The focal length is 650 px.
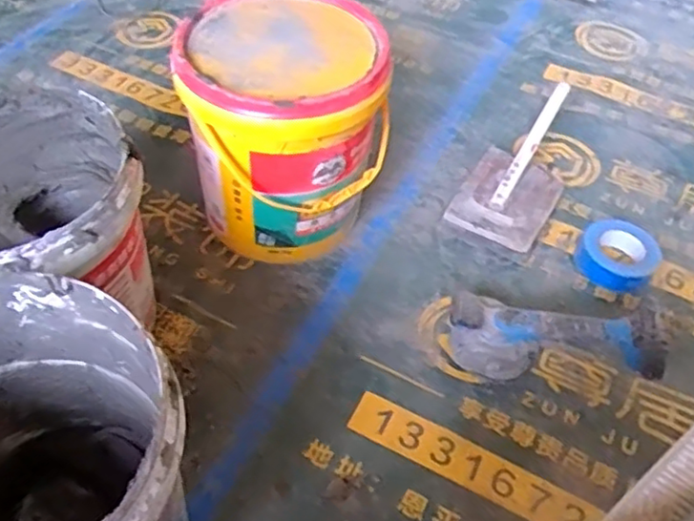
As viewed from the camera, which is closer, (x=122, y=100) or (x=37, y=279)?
(x=37, y=279)

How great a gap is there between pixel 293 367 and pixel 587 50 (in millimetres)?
1101

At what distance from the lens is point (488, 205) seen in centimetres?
116.5

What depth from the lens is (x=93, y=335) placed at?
2.186 feet

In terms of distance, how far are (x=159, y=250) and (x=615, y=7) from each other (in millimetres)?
1313

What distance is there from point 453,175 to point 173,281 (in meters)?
0.584

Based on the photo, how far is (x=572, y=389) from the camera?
3.313ft

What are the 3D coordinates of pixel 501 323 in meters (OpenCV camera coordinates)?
(0.221, 0.091, 0.956)

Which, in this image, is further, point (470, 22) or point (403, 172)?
point (470, 22)

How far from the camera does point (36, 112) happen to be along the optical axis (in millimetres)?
845

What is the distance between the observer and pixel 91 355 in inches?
27.68

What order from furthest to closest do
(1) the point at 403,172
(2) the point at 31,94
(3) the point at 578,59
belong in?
(3) the point at 578,59 → (1) the point at 403,172 → (2) the point at 31,94

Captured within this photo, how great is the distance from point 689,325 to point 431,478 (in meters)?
0.510

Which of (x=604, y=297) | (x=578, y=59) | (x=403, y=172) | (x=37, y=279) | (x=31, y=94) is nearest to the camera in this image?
(x=37, y=279)

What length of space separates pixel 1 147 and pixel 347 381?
58.5 cm

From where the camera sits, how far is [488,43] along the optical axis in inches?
62.14

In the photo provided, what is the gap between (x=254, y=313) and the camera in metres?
1.056

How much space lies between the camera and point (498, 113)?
1.416 m

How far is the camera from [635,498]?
547mm

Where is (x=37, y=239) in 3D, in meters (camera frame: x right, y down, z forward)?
(-0.325, -0.021, 0.663)

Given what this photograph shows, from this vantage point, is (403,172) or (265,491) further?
(403,172)

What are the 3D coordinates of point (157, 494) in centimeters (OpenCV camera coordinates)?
(-15.5, 19.2, 52.4)

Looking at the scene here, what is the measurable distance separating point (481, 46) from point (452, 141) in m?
0.371
